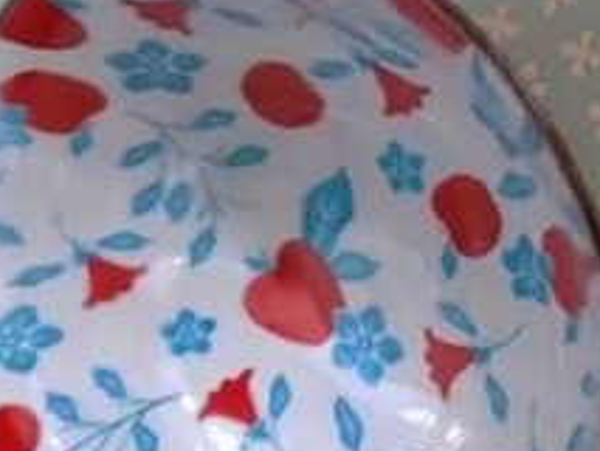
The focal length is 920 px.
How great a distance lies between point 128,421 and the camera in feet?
0.578

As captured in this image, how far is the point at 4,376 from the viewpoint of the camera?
0.173 meters

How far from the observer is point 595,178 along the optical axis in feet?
0.502

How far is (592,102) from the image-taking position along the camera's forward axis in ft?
0.497

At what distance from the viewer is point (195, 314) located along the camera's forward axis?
181mm

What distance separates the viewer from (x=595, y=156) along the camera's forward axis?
0.500ft

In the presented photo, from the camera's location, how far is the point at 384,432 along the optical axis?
0.558 ft

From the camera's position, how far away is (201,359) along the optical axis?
0.180 meters

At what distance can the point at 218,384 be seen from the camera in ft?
0.588
